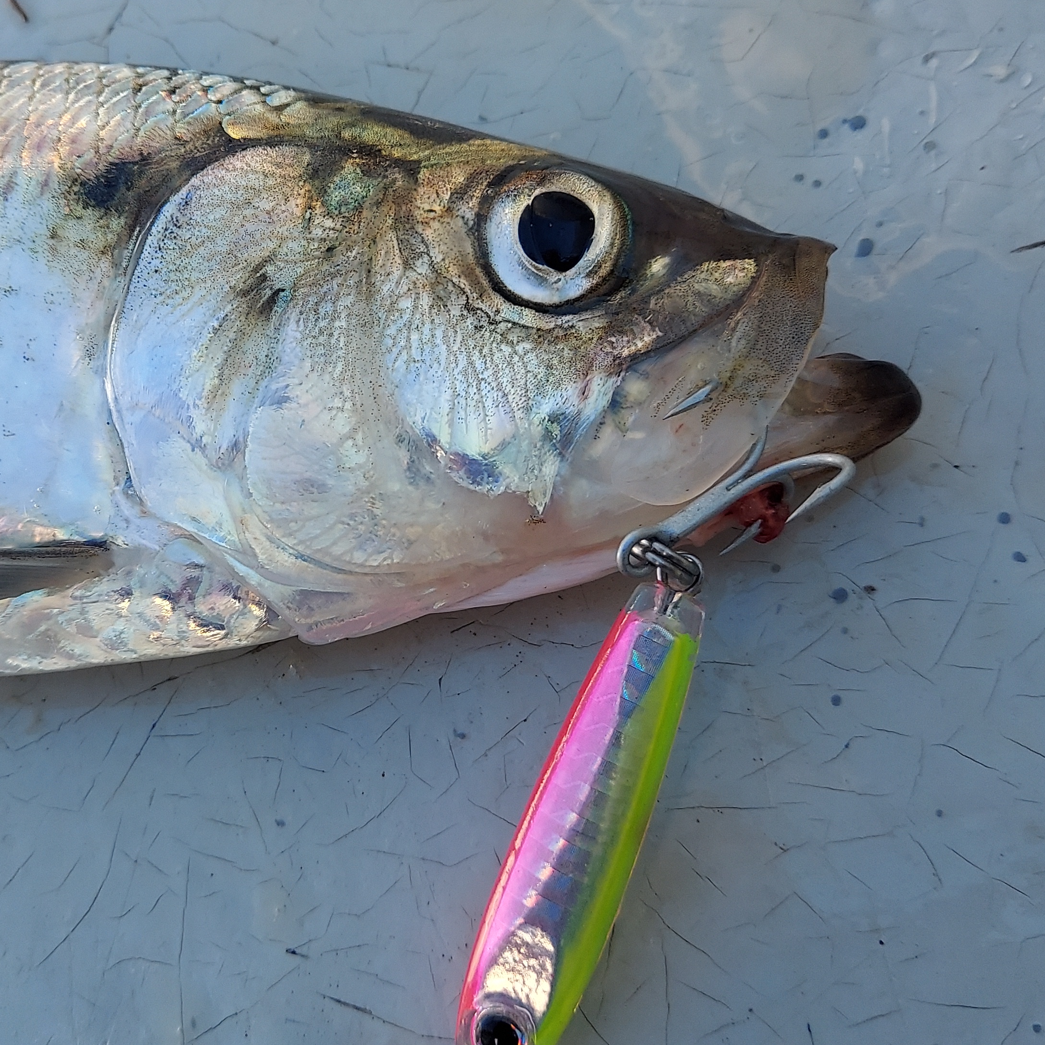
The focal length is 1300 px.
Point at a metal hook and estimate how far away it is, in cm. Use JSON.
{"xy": [727, 497], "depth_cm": 13.6}
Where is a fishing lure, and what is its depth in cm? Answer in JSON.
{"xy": [585, 821], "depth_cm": 13.3}
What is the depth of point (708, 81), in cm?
17.0
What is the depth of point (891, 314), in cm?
15.6
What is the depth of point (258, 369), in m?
0.14
